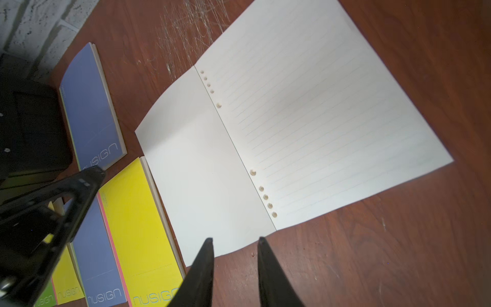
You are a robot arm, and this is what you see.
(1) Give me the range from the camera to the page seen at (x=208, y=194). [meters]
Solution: 0.222
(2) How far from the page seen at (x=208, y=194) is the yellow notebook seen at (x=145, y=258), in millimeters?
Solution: 162
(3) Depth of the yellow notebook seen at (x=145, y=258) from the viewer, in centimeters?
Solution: 27.4
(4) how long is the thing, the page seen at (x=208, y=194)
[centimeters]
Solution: 22.1
